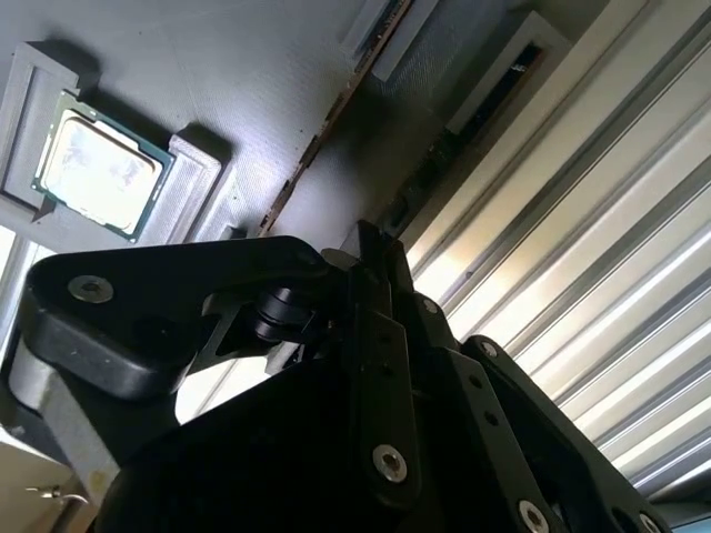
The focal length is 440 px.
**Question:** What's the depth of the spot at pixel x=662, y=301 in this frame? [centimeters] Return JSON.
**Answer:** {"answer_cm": 18.4}

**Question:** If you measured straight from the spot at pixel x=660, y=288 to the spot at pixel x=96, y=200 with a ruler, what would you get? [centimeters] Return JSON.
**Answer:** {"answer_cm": 21.8}

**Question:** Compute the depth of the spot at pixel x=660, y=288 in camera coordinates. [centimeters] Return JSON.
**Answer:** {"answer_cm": 18.1}

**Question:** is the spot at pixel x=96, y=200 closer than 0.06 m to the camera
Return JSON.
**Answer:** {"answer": false}

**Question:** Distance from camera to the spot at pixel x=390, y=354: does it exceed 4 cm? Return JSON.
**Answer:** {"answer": true}

